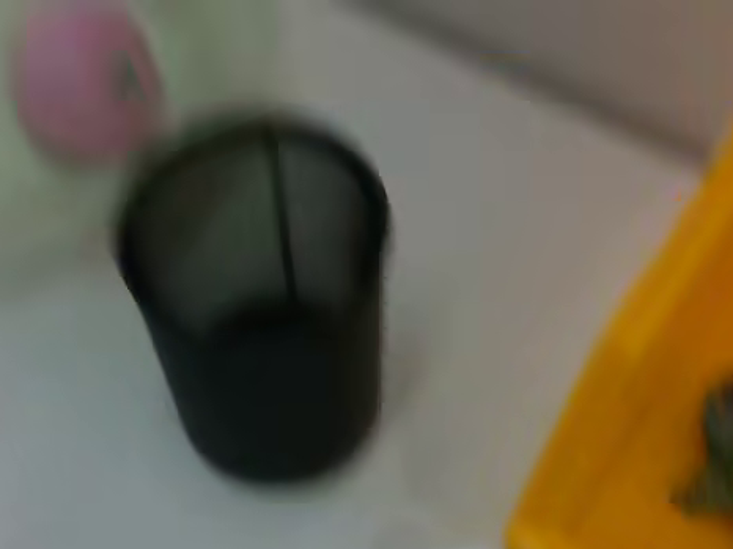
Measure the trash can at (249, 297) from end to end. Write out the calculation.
Actual span ≈ 12.8 cm
Opposite edges: (240, 478), (259, 116)
Span in pixels = √((259 - 240)² + (478 - 116)²) = 362 px
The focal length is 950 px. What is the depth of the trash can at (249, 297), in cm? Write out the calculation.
Depth = focal length × actual span / span in pixels = 950 × 12.8 / 362 = 33.6 cm
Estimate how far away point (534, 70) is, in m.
0.44
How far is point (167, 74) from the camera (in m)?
0.43
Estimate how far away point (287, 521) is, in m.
0.35
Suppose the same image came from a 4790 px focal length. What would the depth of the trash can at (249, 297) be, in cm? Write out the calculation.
Depth = focal length × actual span / span in pixels = 4790 × 12.8 / 362 = 169.4 cm
